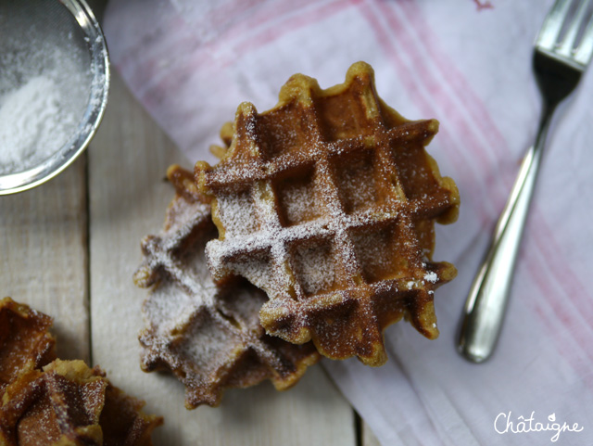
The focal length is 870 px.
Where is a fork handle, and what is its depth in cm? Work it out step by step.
Pixel: (500, 261)
Opposite edges: (469, 359), (547, 110)
Size in the image = √((547 − 469)² + (359 − 110)²) = 261 px
Physical size ≈ 10.6 cm
Distance from the camera = focal length × physical size / size in the image = 870 × 10.6 / 261 = 35.3 cm
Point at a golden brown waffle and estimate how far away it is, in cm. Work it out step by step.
Pixel: (332, 215)
Opposite edges: (293, 76), (376, 363)
Size in the image = √((376 − 293)² + (363 − 76)²) = 299 px
Physical size ≈ 10.7 cm
Distance from the camera = focal length × physical size / size in the image = 870 × 10.7 / 299 = 31.1 cm
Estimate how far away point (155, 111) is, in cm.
36.2
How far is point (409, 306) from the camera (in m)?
0.32
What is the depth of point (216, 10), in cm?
36.1
